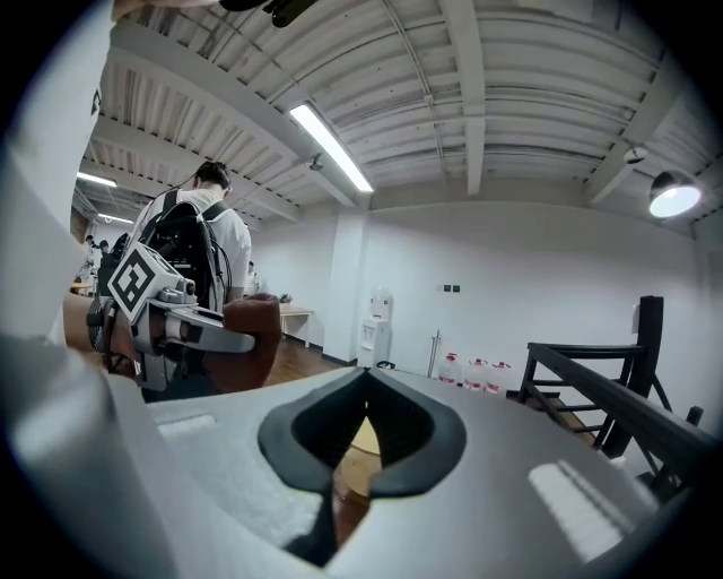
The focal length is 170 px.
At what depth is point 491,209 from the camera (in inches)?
68.01

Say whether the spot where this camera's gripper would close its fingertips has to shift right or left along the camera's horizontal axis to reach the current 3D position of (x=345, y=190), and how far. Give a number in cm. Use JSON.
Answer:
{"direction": "left", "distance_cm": 25.3}

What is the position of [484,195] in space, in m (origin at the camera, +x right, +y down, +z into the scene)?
(1.552, -1.173, 1.764)

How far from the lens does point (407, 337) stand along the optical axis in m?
2.195

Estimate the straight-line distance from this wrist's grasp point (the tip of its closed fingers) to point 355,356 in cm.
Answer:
259.8

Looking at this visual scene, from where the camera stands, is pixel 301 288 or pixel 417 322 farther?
pixel 301 288

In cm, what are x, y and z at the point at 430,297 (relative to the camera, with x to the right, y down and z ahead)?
(86.5, 14.5, 207.8)

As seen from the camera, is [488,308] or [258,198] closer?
[488,308]

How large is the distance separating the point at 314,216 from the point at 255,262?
7.173 feet

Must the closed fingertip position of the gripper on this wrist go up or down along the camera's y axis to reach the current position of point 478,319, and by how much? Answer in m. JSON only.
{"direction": "down", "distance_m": 0.337}

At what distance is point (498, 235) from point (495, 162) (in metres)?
0.884

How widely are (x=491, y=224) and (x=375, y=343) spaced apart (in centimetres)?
209.4

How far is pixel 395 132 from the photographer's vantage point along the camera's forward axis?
140.4cm

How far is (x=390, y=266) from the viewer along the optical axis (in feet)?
7.711

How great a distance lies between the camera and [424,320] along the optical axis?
2100mm

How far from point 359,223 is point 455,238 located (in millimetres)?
1377

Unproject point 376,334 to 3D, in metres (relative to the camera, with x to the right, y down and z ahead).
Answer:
(0.177, 0.608, 2.127)

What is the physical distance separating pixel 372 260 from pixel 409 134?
1662mm

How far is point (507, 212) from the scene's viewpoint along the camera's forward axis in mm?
1626

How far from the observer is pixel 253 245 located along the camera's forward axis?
162.76 inches

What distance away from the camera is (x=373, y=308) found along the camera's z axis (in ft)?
7.412

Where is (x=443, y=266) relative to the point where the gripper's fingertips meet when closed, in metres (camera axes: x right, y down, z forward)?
(1.019, -0.308, 1.915)

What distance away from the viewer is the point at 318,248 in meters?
2.980

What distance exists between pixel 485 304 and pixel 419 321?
831 millimetres
